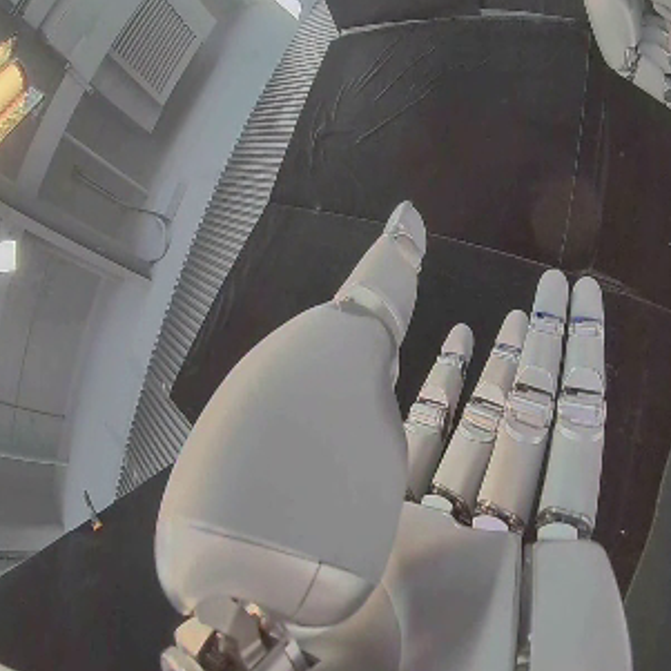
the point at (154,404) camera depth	132.6 centimeters
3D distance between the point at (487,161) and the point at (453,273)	29.5 centimeters
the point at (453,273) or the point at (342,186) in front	the point at (453,273)
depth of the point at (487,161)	72.3 centimeters
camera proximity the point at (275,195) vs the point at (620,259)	the point at (620,259)
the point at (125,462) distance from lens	139.4 centimeters
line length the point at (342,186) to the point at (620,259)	83.1 centimeters
